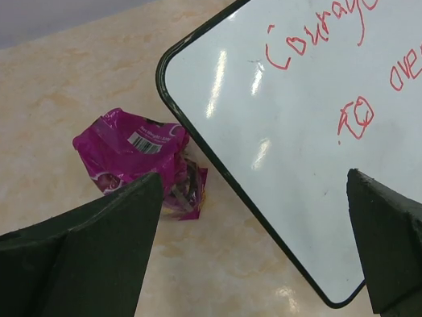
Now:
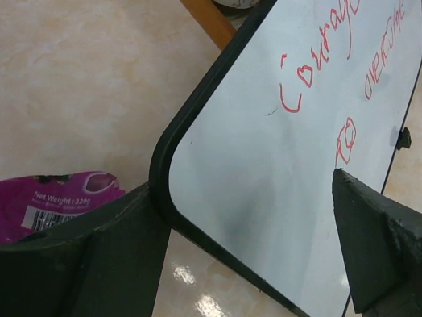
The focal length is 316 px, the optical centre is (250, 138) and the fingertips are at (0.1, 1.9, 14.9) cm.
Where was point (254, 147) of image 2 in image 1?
[235, 81]
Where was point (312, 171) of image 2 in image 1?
[302, 121]
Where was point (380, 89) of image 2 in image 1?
[421, 87]
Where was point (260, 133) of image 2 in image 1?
[242, 74]
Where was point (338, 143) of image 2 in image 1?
[343, 115]
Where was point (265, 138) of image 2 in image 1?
[247, 79]
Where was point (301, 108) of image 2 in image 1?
[290, 68]
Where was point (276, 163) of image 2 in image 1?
[257, 101]
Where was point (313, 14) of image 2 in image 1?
[308, 2]
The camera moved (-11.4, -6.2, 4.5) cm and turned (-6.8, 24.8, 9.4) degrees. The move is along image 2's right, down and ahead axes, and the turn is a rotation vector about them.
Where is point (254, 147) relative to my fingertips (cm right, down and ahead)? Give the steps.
In image 1: (235, 81)
Lens distortion: small
With the camera's turn undone = (235, 81) rotated by (6.8, -24.8, -9.4) degrees = (68, 47)
Shift in x = 68 - 254 = -186 px
Pixels from centre = 68 - 250 = -182 px
Depth = (focal length * move right - pixels from centre * move ahead) / shift = (316 * (-11.4) - (-182) * 4.5) / (-186) = (-3602.4 - (-819)) / (-186) = -2783.4 / (-186) = 15.0 cm
Right of the camera = (x - centre x) * depth / focal length = (254 - 250) * 15.0 / 316 = 0.2 cm
Down from the camera = (y - centre y) * depth / focal length = (147 - 138) * 15.0 / 316 = 0.4 cm
Offset = (right, down, depth) - fingertips = (0.2, 0.4, 15.0) - (0.1, 1.9, 14.9) = (0.1, -1.5, 0.1) cm
Between the fingers? maybe
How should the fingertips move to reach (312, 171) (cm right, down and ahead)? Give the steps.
In image 1: (302, 121)
Lens distortion: small
With the camera's turn undone = (302, 121) rotated by (6.8, -24.8, -9.4) degrees = (156, 85)
Shift in x = 156 - 312 = -156 px
Pixels from centre = 156 - 250 = -94 px
Depth = (focal length * move right - pixels from centre * move ahead) / shift = (316 * (-11.4) - (-94) * 4.5) / (-156) = (-3602.4 - (-423)) / (-156) = -3179.4 / (-156) = 20.4 cm
Right of the camera = (x - centre x) * depth / focal length = (312 - 250) * 20.4 / 316 = 4.0 cm
Down from the camera = (y - centre y) * depth / focal length = (171 - 138) * 20.4 / 316 = 2.1 cm
Offset = (right, down, depth) - fingertips = (4.0, 2.1, 20.4) - (0.1, 1.9, 14.9) = (3.9, 0.2, 5.5) cm
Between the fingers? no
